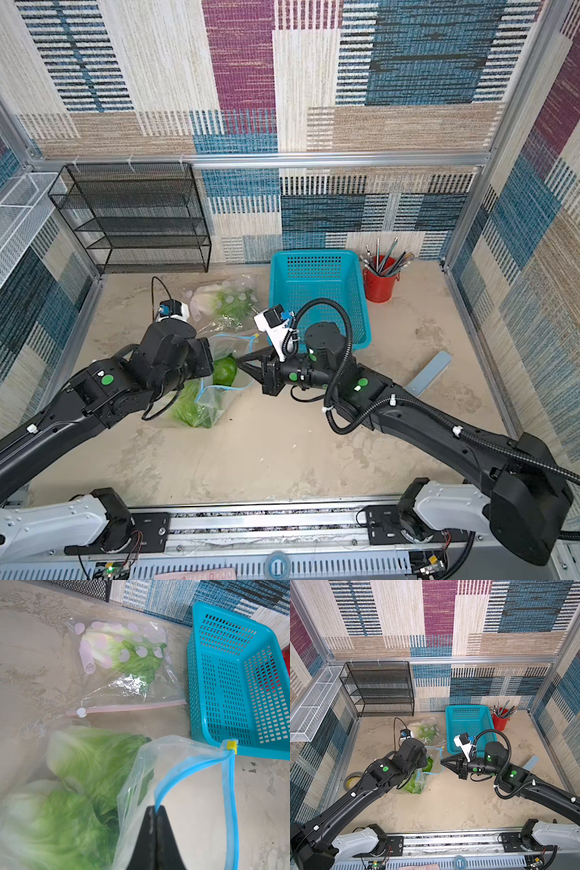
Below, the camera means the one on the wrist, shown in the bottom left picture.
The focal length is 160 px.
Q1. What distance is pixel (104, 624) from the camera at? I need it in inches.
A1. 13.3

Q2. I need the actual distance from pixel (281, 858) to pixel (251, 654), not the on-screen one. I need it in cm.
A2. 49.9

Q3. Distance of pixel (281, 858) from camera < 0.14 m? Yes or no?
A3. No.

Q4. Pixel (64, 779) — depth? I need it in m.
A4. 0.252

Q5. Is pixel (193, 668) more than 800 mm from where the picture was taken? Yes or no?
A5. No.

